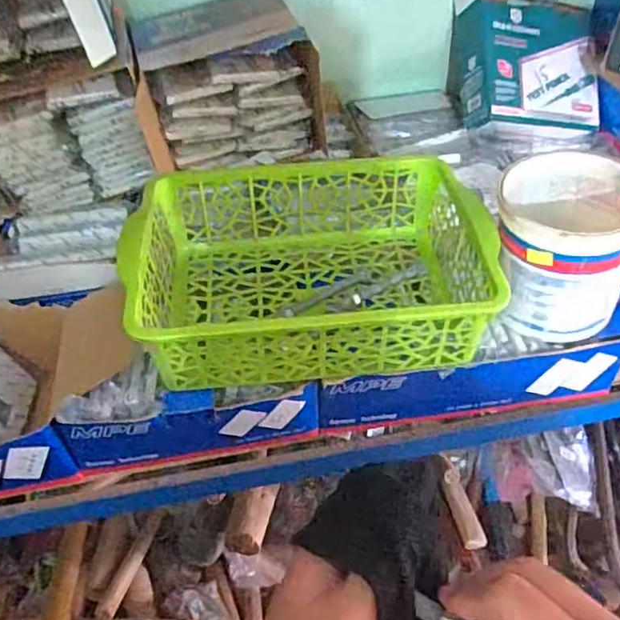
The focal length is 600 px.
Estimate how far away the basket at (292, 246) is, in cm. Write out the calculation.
Edges: (116, 273), (501, 243)
Real size ~ 34.6 cm
Apparent size = sqrt((501 - 116)**2 + (273 - 243)**2) = 386 px
Depth = focal length * real size / apparent size = 600 * 34.6 / 386 = 53.8 cm
